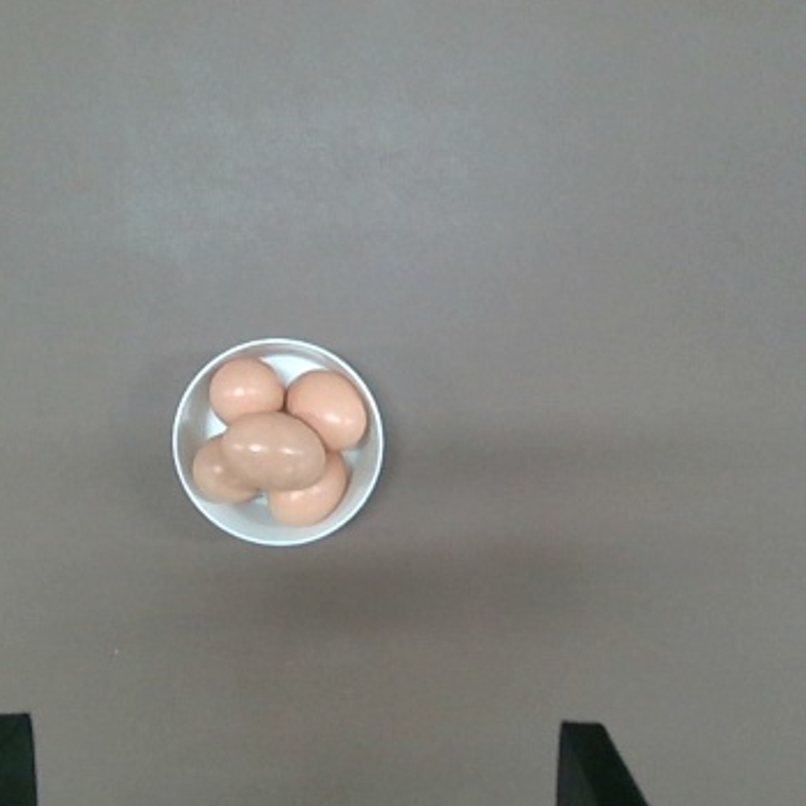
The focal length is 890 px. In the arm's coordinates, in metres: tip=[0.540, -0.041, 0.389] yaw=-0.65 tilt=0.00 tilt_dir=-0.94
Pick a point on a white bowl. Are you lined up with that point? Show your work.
White bowl: at (293, 358)
Spot straight below the gripper: (336, 448)
Offset right in the picture ≈ -0.026 m
Offset up in the picture ≈ 0.049 m
Picture right, in the arm's axes = (cos(yaw), sin(yaw)) = (cos(-0.65), sin(-0.65)) = (0.796, -0.605)
Picture up, in the arm's axes = (-sin(yaw), cos(yaw)) = (0.605, 0.796)
Move = offset right × picture right + offset up × picture up = -0.026 × (0.796, -0.605) + 0.049 × (0.605, 0.796) = (0.009, 0.055) m
New position = tip + move = (0.540, -0.041) + (0.009, 0.055) = (0.549, 0.014) m
Length of the move = √(0.009² + 0.055²) = 0.056 m
Lined up (within 0.02 m)? 0.056 ≥ 0.02, so no
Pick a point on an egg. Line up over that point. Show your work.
Egg: at (323, 399)
Spot straight below the gripper: (336, 448)
Offset right in the picture ≈ -0.007 m
Offset up in the picture ≈ 0.027 m
Picture right, in the arm's axes = (cos(yaw), sin(yaw)) = (cos(-0.65), sin(-0.65)) = (0.796, -0.605)
Picture up, in the arm's axes = (-sin(yaw), cos(yaw)) = (0.605, 0.796)
Move = offset right × picture right + offset up × picture up = -0.007 × (0.796, -0.605) + 0.027 × (0.605, 0.796) = (0.011, 0.026) m
New position = tip + move = (0.540, -0.041) + (0.011, 0.026) = (0.551, -0.015) m
Length of the move = √(0.011² + 0.026²) = 0.028 m
Lined up before the move (within 0.02 m)? 0.028 ≥ 0.02, so no
